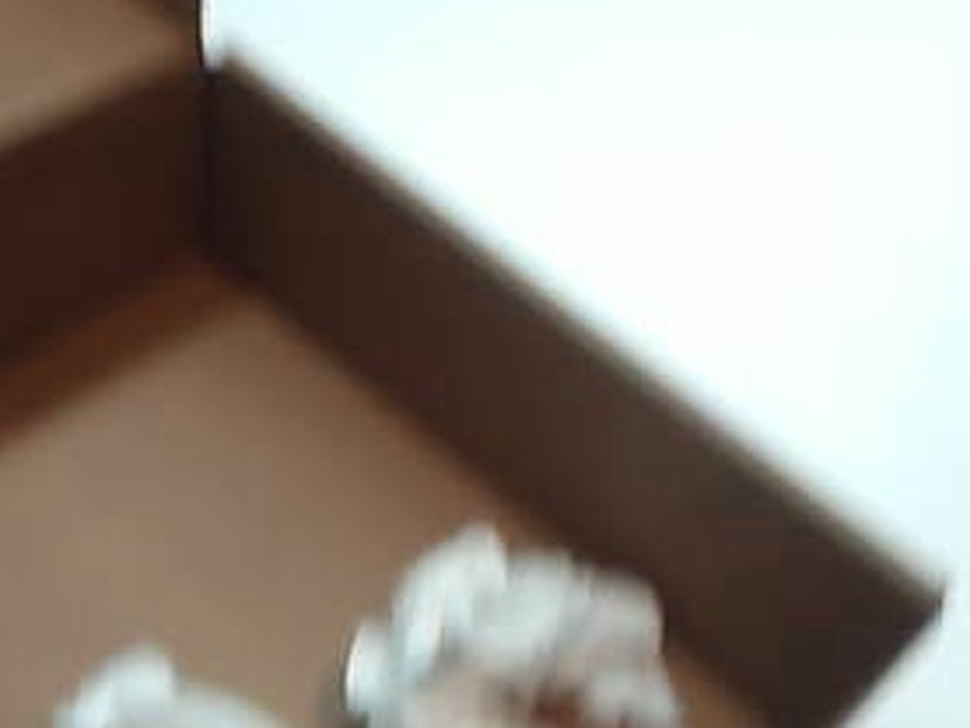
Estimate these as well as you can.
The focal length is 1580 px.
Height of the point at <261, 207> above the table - 29mm
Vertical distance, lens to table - 276mm
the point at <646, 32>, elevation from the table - 0mm
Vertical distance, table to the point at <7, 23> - 60mm
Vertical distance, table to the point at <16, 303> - 18mm
